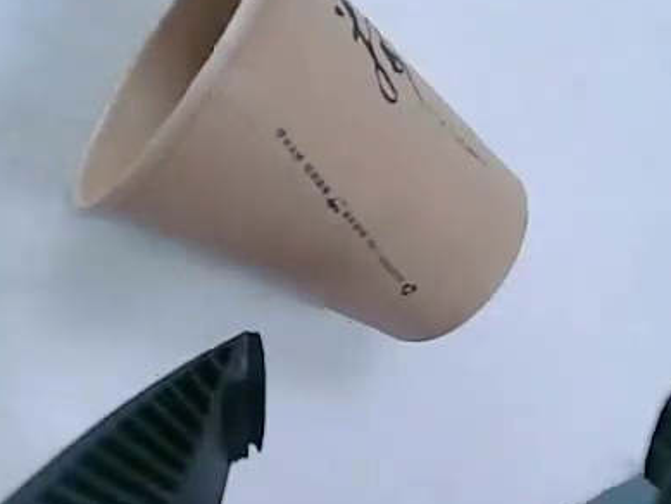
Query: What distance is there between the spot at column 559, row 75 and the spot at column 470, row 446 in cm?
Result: around 11.7 cm
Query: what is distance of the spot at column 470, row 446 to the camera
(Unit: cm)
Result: around 25.0 cm
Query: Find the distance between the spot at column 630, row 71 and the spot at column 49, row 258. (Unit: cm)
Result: around 18.0 cm
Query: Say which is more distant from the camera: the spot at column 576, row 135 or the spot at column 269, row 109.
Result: the spot at column 576, row 135
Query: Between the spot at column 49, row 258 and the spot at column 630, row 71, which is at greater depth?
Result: the spot at column 630, row 71
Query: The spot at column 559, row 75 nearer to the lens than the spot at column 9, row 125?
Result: no
